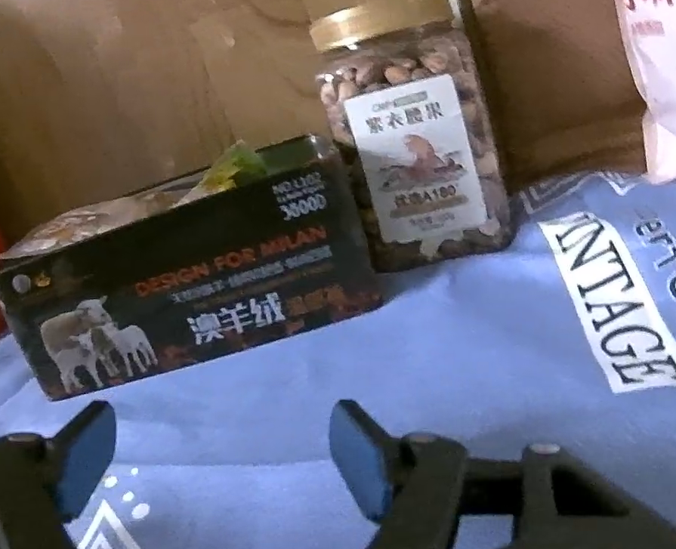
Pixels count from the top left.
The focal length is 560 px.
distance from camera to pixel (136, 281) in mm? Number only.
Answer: 265
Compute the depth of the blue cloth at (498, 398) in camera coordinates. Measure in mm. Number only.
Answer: 204
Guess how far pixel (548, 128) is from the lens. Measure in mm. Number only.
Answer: 352
